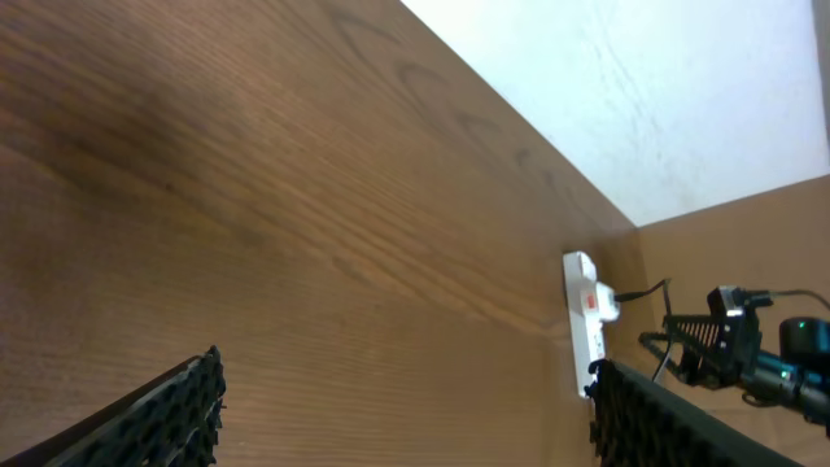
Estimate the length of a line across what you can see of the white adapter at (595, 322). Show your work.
Physical span ≈ 6.1 cm
Edges: (571, 325), (615, 320)
Apparent span = √((615 - 571)² + (325 - 320)²) = 44 px
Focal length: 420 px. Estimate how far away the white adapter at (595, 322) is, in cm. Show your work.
Distance from the camera = focal length × physical span / apparent span = 420 × 6.1 / 44 = 58.2 cm
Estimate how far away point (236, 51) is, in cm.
30.7
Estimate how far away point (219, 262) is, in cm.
26.0
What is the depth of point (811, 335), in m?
0.516
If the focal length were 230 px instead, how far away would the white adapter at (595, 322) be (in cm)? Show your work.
Distance from the camera = focal length × physical span / apparent span = 230 × 6.1 / 44 = 31.9 cm
